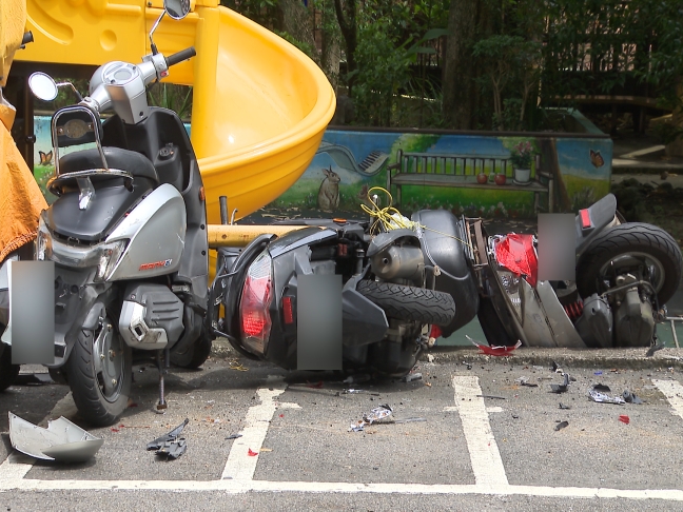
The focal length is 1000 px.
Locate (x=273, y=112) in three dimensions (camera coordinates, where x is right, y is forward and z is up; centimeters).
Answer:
(-61, 898, 130)

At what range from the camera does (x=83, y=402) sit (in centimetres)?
448

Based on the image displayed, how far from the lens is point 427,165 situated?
38.7 ft

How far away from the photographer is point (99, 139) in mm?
4596

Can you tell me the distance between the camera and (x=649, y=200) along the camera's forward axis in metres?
12.5

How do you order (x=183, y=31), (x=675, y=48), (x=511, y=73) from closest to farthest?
1. (x=183, y=31)
2. (x=675, y=48)
3. (x=511, y=73)

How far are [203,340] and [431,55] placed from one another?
12184 millimetres

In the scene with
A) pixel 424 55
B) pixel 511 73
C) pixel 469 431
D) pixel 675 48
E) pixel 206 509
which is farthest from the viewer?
pixel 424 55

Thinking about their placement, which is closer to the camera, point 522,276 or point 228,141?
point 522,276

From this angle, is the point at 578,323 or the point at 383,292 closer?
the point at 383,292

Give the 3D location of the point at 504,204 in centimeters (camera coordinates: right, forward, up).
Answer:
(191, 1171, 60)

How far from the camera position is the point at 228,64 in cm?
924

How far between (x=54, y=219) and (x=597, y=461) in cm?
266

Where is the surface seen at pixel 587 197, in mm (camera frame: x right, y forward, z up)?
(2850, 11554, 678)

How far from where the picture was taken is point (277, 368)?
576 cm

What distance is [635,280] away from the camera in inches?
232

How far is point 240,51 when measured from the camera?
371 inches

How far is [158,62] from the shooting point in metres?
5.18

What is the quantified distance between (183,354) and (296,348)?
84 centimetres

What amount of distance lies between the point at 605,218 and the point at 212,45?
3.78 metres

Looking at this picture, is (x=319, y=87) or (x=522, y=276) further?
(x=319, y=87)

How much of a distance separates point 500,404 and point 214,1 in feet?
15.3

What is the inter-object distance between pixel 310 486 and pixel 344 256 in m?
1.83
